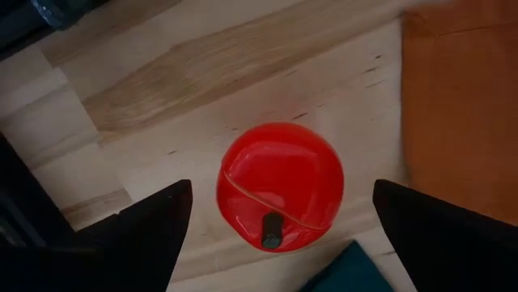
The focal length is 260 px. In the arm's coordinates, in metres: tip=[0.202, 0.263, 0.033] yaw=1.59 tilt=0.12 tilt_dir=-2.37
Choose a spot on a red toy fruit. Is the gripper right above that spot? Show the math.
Red toy fruit: pixel (281, 178)
Spot straight below the gripper: (285, 194)
Error right in the image ~ -0.002 m
Error up in the image ~ 0.010 m
Image right, in the arm's axes = (cos(yaw), sin(yaw)) = (cos(1.59), sin(1.59)) = (-0.019, 1.000)
Image up, in the arm's axes = (-sin(yaw), cos(yaw)) = (-1.000, -0.019)
Move = error right * image right + error up * image up = -0.002 * (-0.019, 1.000) + 0.010 * (-1.000, -0.019) = (-0.010, -0.002) m
New position = tip + move = (0.202, 0.263) + (-0.010, -0.002) = (0.192, 0.261) m
Length of the move = sqrt((-0.010)**2 + (-0.002)**2) = 0.010 m
Lined up (within 0.02 m)? 0.010 < 0.02, so yes
